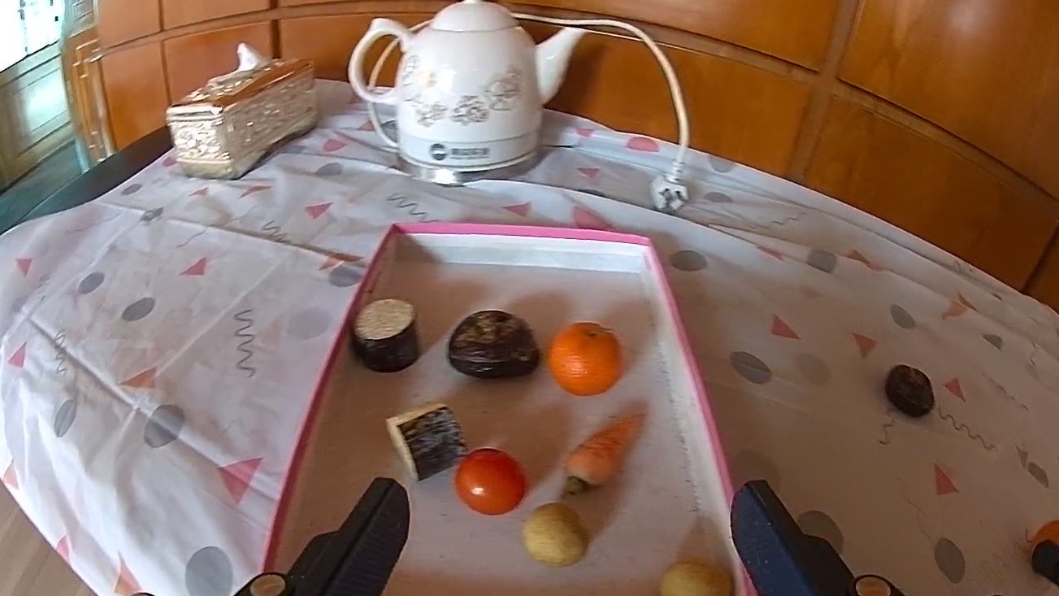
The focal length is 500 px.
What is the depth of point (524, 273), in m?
0.349
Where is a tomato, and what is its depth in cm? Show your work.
Position in the image: (489, 477)
Edges: (465, 457), (515, 507)
Size in pixels = √((515 − 465)² + (507 − 457)²) = 71 px
Actual size ≈ 3.0 cm
Depth = focal length × actual size ÷ size in pixels = 500 × 3.0 ÷ 71 = 21.1 cm
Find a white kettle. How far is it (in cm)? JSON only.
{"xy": [471, 92], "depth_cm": 39.8}
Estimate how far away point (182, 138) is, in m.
0.415
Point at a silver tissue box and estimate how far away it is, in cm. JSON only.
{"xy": [227, 125], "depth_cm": 40.7}
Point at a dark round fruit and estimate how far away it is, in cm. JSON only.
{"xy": [909, 389], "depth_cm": 29.9}
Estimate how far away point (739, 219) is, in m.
0.465
